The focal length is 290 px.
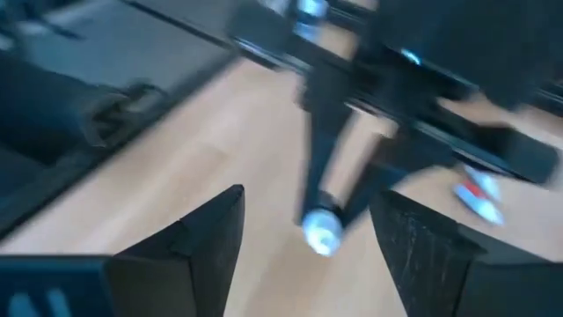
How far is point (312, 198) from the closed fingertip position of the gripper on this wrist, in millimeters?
55

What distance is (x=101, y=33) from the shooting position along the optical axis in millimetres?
1797

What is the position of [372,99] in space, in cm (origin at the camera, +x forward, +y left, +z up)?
(13.9, -4.5, 2.9)

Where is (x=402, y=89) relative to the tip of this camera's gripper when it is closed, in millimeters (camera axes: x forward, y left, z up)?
(24, -46, 51)

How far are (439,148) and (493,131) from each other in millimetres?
27

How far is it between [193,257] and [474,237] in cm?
6.7

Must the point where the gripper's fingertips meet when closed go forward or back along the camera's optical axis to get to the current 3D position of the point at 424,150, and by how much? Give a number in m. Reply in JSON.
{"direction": "forward", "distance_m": 0.036}

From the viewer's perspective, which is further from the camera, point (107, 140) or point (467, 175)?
point (467, 175)

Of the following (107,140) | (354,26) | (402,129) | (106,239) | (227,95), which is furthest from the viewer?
(354,26)

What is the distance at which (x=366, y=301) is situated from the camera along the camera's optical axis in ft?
0.762

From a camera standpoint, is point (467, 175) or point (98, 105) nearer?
point (98, 105)

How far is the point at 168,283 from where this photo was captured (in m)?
0.053

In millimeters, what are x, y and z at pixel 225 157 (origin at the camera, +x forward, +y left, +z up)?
(305, 59, 1)

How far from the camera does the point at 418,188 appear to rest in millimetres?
316

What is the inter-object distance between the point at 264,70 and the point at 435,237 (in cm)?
38.3

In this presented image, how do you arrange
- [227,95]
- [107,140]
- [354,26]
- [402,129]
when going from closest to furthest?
[402,129], [107,140], [227,95], [354,26]

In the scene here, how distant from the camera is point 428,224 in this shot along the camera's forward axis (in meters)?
0.076

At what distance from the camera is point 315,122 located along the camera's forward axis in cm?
15.1

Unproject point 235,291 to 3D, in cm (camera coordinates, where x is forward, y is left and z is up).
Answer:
(22.3, 3.6, -10.5)

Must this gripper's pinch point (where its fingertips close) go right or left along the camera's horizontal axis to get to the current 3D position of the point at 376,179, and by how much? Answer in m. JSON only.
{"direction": "right", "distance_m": 0.042}

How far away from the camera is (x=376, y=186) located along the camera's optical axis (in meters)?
0.159

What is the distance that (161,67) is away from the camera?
1.678m

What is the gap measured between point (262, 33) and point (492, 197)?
32.4cm

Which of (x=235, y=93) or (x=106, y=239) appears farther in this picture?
(x=235, y=93)

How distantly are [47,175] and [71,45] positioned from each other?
1902 millimetres

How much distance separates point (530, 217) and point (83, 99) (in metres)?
0.469

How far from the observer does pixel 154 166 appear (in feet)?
0.932
